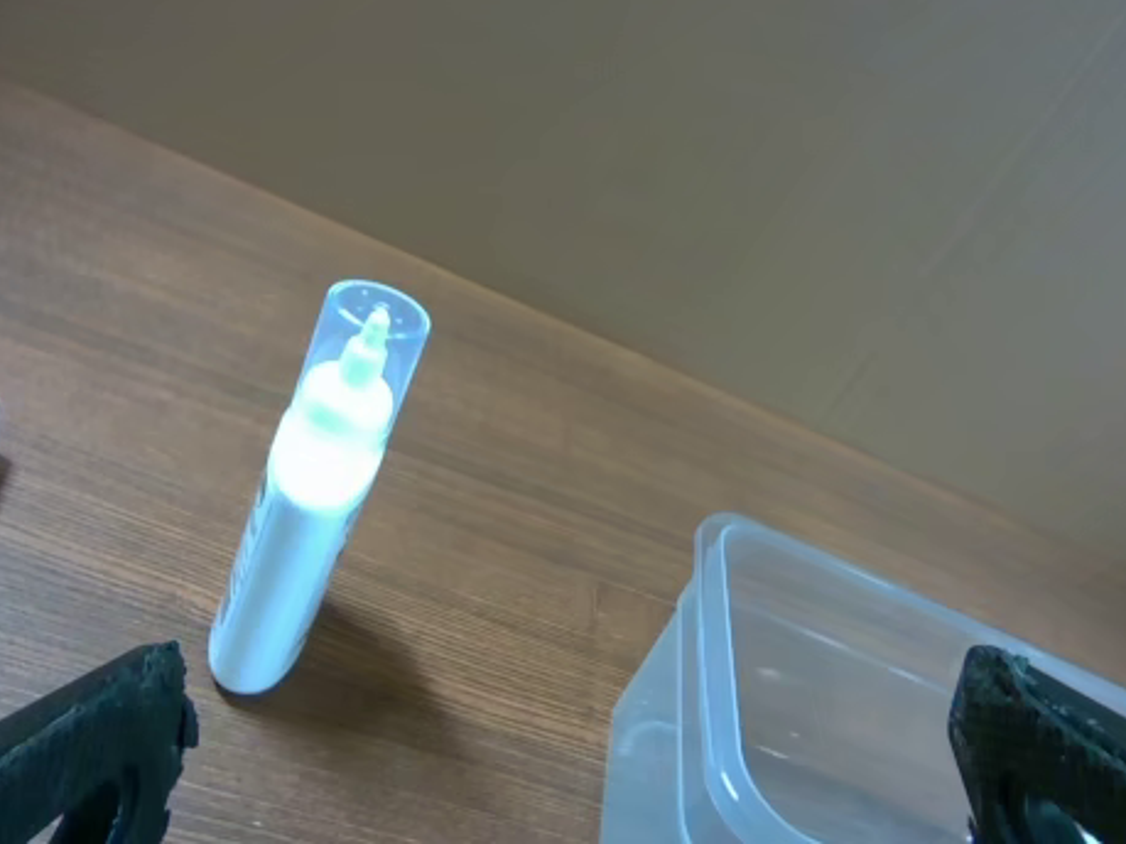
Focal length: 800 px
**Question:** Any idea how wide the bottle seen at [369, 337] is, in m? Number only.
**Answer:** 0.027

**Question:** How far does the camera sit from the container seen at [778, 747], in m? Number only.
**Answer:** 0.332

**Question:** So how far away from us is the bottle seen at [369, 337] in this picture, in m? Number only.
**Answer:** 0.221

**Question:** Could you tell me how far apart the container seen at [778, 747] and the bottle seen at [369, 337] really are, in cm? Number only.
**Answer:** 24.3

